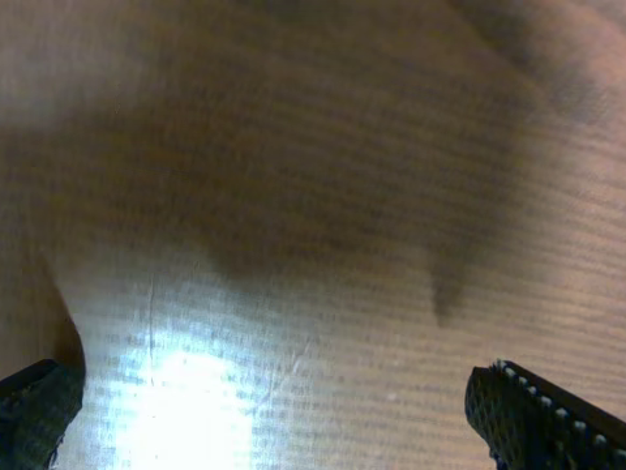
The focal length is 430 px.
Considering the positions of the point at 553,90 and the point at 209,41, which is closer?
the point at 209,41

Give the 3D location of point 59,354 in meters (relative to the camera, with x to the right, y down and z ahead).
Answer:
(-0.058, 0.027, 0.091)

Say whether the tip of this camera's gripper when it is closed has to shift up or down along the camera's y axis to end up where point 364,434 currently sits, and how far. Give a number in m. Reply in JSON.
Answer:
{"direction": "down", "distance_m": 0.022}

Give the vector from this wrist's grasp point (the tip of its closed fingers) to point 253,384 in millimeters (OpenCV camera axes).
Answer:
(-6, 4, 12)

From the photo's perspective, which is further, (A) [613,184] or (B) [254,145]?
(A) [613,184]

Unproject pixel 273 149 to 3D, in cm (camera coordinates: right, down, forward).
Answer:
(-0.9, -1.9, 9.4)

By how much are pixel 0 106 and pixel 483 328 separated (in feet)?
0.420

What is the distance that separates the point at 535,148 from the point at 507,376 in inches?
2.29

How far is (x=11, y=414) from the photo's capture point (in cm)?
7.1

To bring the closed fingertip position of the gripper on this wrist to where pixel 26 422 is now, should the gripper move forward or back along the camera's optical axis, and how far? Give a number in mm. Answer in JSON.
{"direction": "back", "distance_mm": 19}

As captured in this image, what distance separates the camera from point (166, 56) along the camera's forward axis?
0.273 ft

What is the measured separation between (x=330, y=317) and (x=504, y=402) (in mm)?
42

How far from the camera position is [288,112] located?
0.305 ft

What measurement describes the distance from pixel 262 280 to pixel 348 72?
51 millimetres

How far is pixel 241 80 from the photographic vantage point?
0.291 ft

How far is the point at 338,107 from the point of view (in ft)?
0.314

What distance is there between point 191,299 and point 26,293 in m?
0.035

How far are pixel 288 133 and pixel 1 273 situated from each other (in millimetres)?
69

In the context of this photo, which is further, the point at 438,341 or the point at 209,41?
the point at 438,341

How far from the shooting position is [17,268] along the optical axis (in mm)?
84

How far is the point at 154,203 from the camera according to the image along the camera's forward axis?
9.0cm

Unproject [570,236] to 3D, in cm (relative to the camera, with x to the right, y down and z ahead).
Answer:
(7.1, 0.1, 12.3)

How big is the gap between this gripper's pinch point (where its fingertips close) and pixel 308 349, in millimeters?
17

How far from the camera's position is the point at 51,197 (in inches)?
3.28

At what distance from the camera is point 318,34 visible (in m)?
0.091
